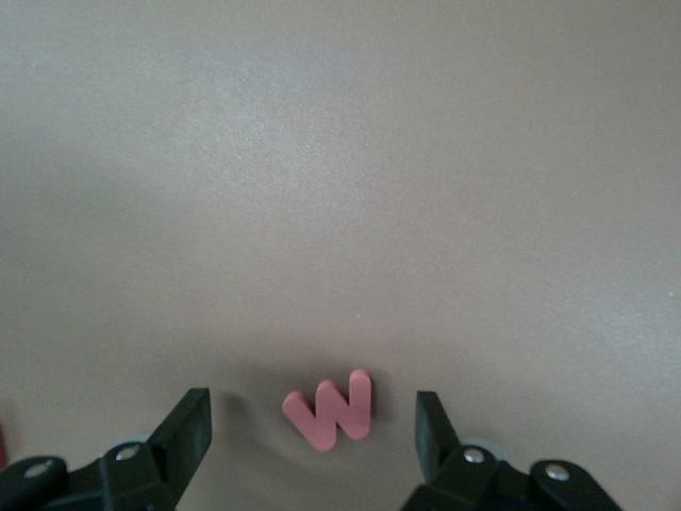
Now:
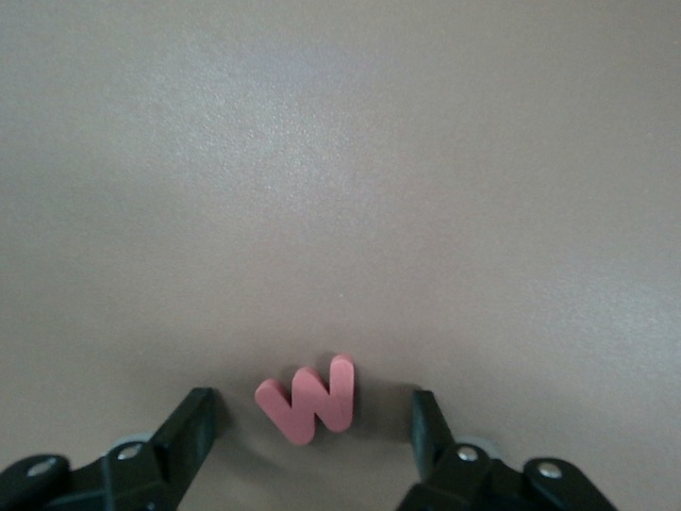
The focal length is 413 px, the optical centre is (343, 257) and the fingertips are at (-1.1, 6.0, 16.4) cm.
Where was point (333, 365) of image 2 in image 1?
[352, 379]
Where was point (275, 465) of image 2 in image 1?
[300, 469]
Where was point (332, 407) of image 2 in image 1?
[352, 417]
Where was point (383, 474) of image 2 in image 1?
[397, 476]
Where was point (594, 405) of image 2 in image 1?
[589, 414]
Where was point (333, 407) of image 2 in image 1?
[353, 417]
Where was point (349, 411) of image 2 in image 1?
[367, 420]
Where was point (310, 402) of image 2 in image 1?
[332, 412]
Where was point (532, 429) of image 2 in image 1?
[537, 433]
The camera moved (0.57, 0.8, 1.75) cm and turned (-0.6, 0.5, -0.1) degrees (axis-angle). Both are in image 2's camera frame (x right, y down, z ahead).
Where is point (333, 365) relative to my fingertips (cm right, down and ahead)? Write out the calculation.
Match in image 1: (352, 379)
Lens distortion: small
Corrected for the turn = (352, 379) rotated by (0.6, -0.5, 0.1) degrees = (348, 374)
Parallax in x = 348 - 333 = 15 px
Pixels from centre = 348 - 343 = 5 px
Depth = (focal length * move right - pixels from centre * move ahead) / parallax = (413 * 0.57 - 5 * 1.75) / 15 = (235.41 - 8.75) / 15 = 226.66 / 15 = 15.1 cm
Right of the camera = (x - centre x) * depth / focal length = (333 - 343) * 15.1 / 413 = -0.4 cm
Down from the camera = (y - centre y) * depth / focal length = (365 - 257) * 15.1 / 413 = 3.9 cm
Offset = (right, down, depth) - fingertips = (-0.4, 3.9, 15.1) - (-1.1, 6.0, 16.4) = (0.7, -2.1, -1.3) cm
If I closed now, would that point be between the fingertips? no
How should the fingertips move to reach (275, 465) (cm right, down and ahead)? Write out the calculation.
Match in image 1: (300, 469)
Lens distortion: small
Corrected for the turn = (300, 469) rotated by (0.6, -0.5, 0.1) degrees = (296, 464)
Parallax in x = 296 - 275 = 21 px
Pixels from centre = 296 - 343 = -47 px
Depth = (focal length * move right - pixels from centre * move ahead) / parallax = (413 * 0.57 - (-47) * 1.75) / 21 = (235.41 - (-82.25)) / 21 = 317.66 / 21 = 15.1 cm
Right of the camera = (x - centre x) * depth / focal length = (275 - 343) * 15.1 / 413 = -2.5 cm
Down from the camera = (y - centre y) * depth / focal length = (465 - 257) * 15.1 / 413 = 7.6 cm
Offset = (right, down, depth) - fingertips = (-2.5, 7.6, 15.1) - (-1.1, 6.0, 16.4) = (-1.4, 1.6, -1.3) cm
If I closed now, would that point be between the fingertips? maybe
